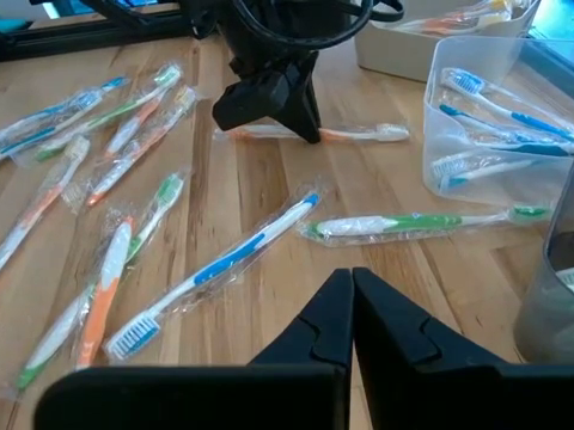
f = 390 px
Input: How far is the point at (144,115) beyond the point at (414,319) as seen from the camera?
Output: 38.0 centimeters
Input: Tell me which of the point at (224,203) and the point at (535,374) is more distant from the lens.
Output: The point at (224,203)
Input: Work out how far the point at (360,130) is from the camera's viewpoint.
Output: 39.3 centimeters
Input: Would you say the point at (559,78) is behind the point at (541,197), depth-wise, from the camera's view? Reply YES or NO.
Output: YES
